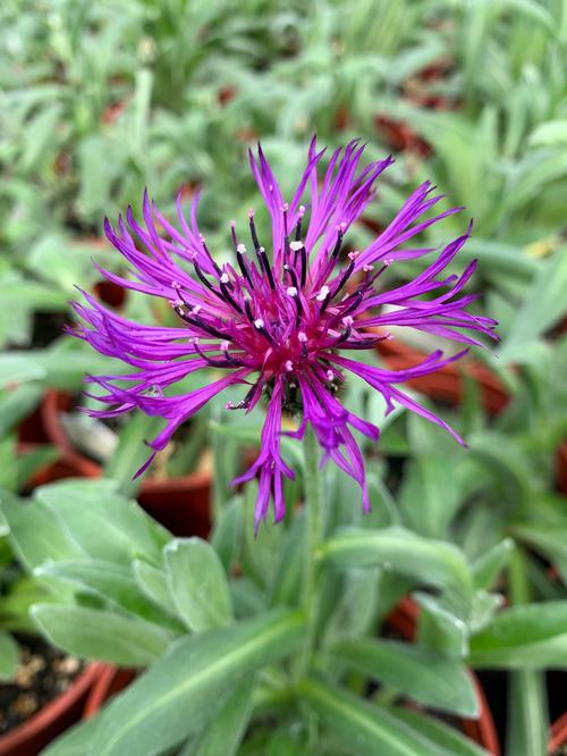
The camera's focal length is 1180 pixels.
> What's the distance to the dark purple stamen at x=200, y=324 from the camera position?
Around 6.8 inches
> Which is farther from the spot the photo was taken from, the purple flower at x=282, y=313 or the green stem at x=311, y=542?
The green stem
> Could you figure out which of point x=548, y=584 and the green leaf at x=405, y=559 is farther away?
Point x=548, y=584
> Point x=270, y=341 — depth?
Around 6.7 inches
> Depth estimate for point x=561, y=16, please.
Around 11.8 inches
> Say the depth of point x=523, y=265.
Around 11.4 inches
